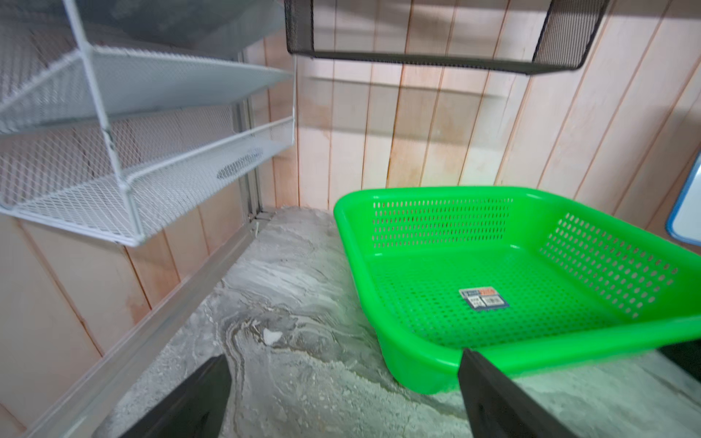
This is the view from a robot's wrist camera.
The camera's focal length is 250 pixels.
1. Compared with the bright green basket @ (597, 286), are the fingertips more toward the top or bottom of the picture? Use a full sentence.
The fingertips are closer to the bottom edge than the bright green basket @ (597, 286).
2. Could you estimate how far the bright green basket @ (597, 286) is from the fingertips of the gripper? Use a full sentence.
The straight-line distance between the gripper tips and the bright green basket @ (597, 286) is 15.9in.
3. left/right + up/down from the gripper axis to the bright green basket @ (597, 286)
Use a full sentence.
To center the bright green basket @ (597, 286) on the tool axis, the gripper moves 13.1in right and 5.0in down.
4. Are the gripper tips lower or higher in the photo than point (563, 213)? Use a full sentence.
In the photo, the gripper tips appear lower than point (563, 213).
